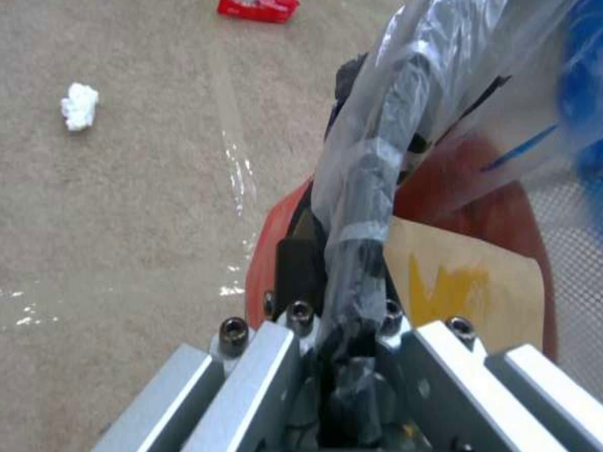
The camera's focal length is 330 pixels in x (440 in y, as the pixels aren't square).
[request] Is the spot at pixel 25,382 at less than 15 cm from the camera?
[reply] No
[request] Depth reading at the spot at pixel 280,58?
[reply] Approximately 80.1 cm
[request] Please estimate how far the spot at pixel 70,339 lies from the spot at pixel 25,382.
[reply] Approximately 5.1 cm
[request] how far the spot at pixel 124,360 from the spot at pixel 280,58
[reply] Approximately 60.8 cm
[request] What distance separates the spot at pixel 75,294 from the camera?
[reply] Approximately 41.0 cm
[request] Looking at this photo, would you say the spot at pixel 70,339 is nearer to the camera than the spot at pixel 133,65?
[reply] Yes
